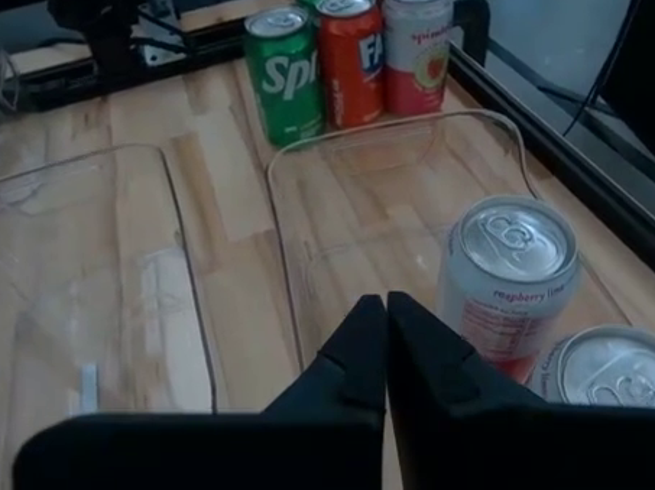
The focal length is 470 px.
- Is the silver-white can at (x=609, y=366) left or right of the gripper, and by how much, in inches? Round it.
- right: 4 in
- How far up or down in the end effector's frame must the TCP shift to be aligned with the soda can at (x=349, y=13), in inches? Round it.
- up: 4 in
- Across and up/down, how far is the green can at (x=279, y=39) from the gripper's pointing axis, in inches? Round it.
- left: 2 in; up: 3 in
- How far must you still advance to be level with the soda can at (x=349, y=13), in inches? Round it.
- ~14 in
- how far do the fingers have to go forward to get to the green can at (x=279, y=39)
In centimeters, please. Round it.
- ~33 cm
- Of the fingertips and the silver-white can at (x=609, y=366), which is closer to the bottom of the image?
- the silver-white can at (x=609, y=366)
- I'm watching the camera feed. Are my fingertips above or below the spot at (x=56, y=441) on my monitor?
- above
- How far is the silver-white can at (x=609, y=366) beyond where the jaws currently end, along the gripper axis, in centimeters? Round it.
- ~6 cm
